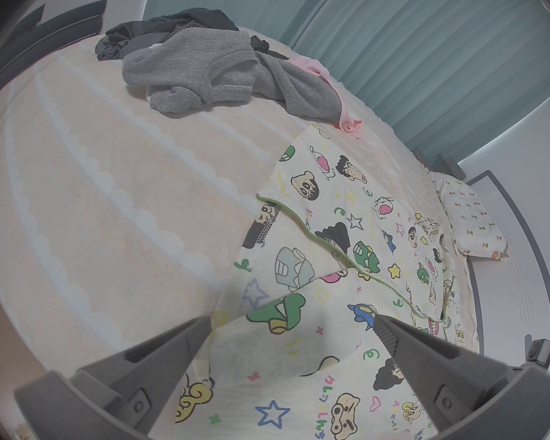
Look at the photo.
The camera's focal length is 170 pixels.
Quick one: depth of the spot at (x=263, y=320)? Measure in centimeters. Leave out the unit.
11.9
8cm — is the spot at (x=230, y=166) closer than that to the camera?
No.
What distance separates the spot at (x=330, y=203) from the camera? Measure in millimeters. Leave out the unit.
213
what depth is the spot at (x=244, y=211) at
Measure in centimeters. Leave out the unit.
16.5
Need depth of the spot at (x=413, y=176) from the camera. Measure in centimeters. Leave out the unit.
62.2
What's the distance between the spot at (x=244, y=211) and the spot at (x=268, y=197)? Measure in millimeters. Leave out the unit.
29
